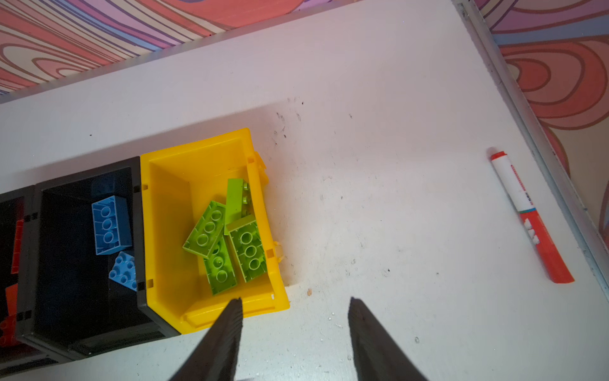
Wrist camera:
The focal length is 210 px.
Which of the image's two halves, right or left, should you print if you want the blue lego located at x=111, y=215 in the print? left
If I put my fingers on the right side of the small green brick located at x=244, y=234, from the camera's view, are they between the small green brick located at x=244, y=234 and the blue lego located at x=111, y=215? no
If you read the photo like a line of Hebrew text, does the yellow bin located at x=187, y=172 come after or before the middle? after
